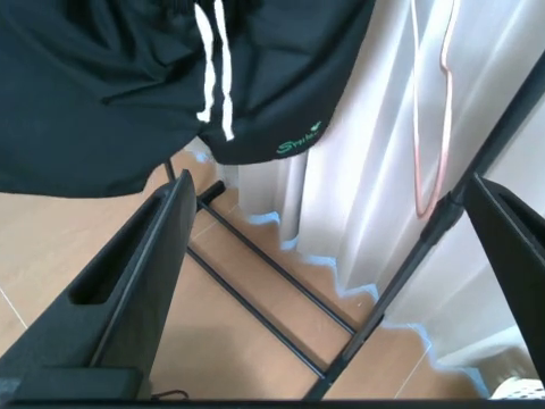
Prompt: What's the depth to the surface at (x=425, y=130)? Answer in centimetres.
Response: About 64.7 centimeters

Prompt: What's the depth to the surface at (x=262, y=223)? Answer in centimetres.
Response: About 138.4 centimeters

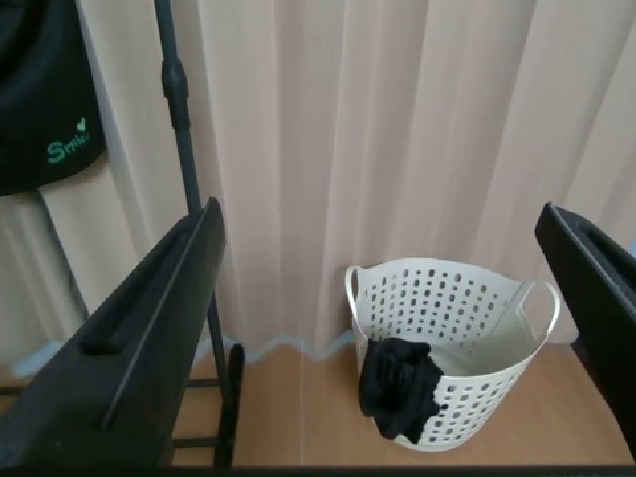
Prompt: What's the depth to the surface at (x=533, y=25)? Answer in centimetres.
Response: About 73.7 centimeters

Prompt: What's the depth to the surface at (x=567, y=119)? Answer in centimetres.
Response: About 84.5 centimeters

